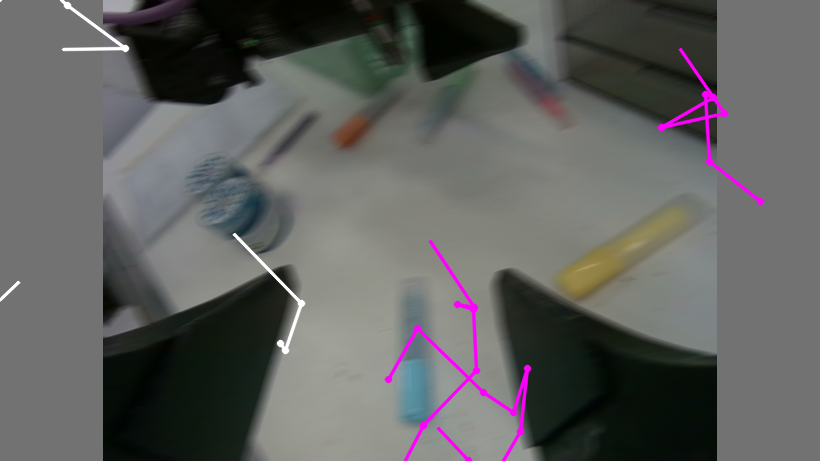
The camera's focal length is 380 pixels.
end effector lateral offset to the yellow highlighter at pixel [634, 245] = Right: 7 inches.
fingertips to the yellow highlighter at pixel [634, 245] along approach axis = 3 inches.
